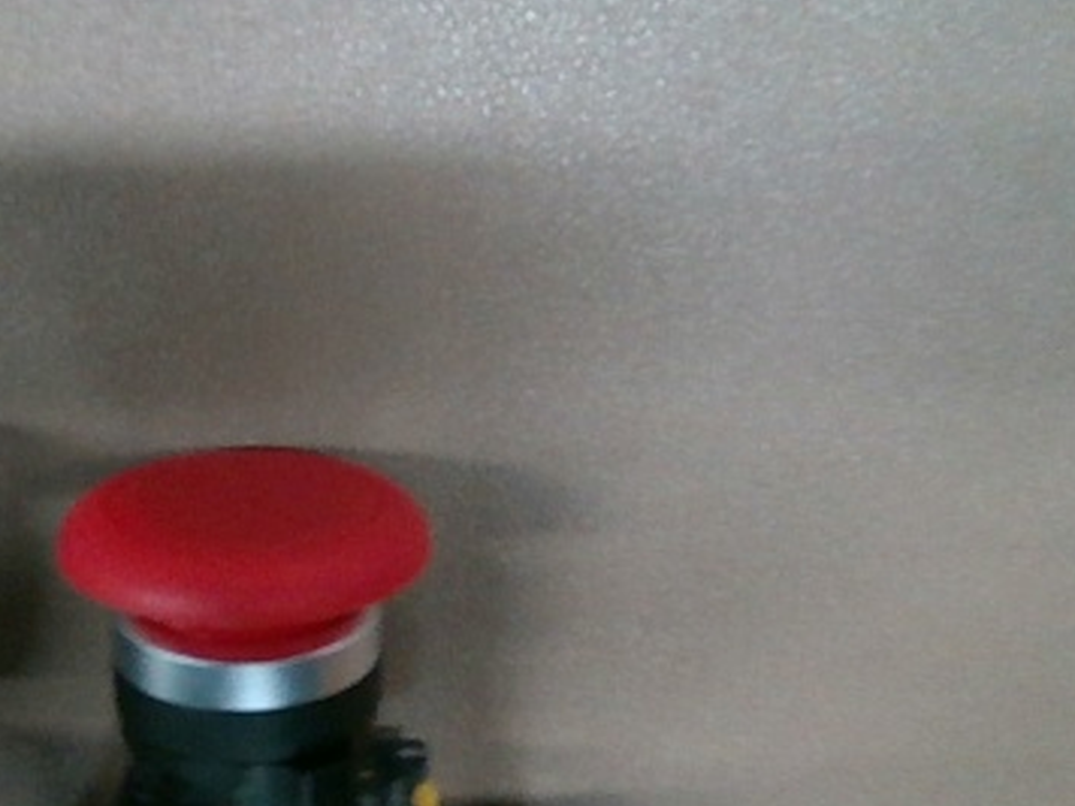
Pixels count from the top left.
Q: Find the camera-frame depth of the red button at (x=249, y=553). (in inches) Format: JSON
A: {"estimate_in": 5}
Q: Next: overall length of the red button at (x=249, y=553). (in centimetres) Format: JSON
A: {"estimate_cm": 4}
